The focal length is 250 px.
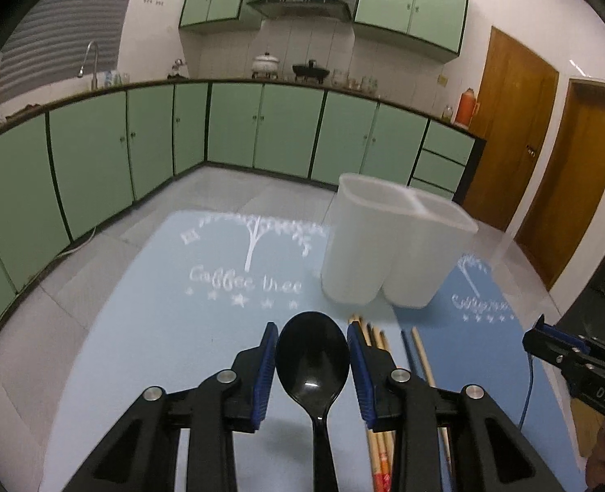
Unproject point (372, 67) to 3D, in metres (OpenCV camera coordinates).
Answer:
(0.577, -1.557, 1.706)

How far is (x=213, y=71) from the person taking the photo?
200.1 centimetres

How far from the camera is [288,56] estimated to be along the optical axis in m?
1.81

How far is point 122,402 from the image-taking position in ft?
0.44

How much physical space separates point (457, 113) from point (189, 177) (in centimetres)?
211.1

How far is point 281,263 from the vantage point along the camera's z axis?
30.9 cm

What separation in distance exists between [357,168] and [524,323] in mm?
1544

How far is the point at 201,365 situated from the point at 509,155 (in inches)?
108.44

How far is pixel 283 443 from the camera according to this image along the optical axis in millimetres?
142

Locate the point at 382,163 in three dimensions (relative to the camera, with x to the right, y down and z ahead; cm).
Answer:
(56.1, -59.7, 167.3)

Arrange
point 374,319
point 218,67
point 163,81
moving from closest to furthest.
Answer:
point 374,319 < point 163,81 < point 218,67

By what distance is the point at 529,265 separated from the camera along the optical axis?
160.1cm

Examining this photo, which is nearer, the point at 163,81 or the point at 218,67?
the point at 163,81

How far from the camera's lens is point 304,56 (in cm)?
178.4

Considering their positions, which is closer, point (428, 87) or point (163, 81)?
point (163, 81)

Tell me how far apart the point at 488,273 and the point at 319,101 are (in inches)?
62.79

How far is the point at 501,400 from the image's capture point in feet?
0.56

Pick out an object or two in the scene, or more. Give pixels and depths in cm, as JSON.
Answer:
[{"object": "white two-compartment holder", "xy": [394, 251], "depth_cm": 23.0}, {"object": "pale blue mat", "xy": [148, 333], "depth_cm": 19.5}, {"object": "black spoon", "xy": [312, 363], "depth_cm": 10.6}]
